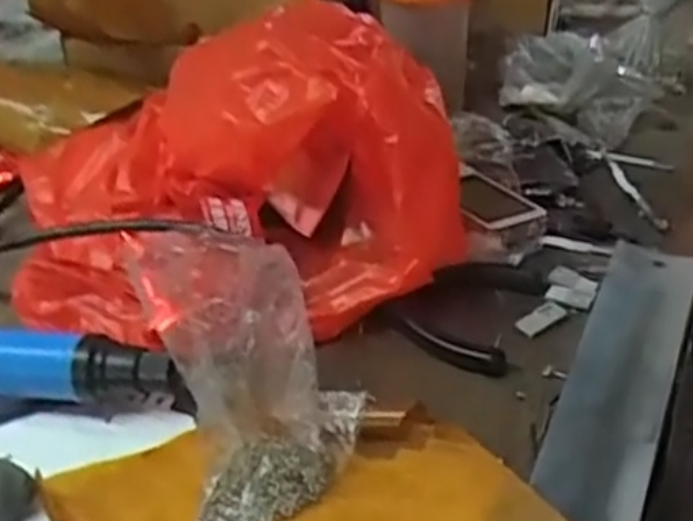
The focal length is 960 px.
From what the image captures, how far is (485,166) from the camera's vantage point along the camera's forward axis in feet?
2.215

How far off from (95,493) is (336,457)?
0.370 feet

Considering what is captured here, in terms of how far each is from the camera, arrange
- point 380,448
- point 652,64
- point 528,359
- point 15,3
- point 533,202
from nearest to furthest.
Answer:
point 380,448
point 528,359
point 533,202
point 652,64
point 15,3

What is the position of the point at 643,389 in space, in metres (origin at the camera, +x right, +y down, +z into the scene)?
(0.153, 0.067, 0.482)

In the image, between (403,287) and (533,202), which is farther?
(533,202)

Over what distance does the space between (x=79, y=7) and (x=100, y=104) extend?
0.089 meters

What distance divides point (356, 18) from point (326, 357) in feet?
0.730

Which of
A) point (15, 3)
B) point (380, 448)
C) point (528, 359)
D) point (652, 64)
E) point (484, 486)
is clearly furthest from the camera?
point (15, 3)

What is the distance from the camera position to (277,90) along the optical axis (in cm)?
55.6

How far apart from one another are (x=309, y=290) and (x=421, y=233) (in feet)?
0.247

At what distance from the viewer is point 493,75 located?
0.817 metres

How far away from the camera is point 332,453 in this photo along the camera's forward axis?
460 millimetres

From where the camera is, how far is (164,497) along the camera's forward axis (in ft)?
1.483

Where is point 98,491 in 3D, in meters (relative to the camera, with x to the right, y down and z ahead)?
(-0.115, 0.108, 0.454)

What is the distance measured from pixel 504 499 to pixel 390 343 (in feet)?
0.510

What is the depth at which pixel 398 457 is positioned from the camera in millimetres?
460

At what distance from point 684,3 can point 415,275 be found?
45.7 centimetres

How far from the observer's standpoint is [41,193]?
0.647m

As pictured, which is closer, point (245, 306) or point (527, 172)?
point (245, 306)

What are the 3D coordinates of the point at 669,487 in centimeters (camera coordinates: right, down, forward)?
(42.5, 29.9, 121.7)

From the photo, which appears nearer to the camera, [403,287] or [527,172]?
[403,287]

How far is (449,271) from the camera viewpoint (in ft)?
1.868

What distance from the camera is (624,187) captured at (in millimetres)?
677
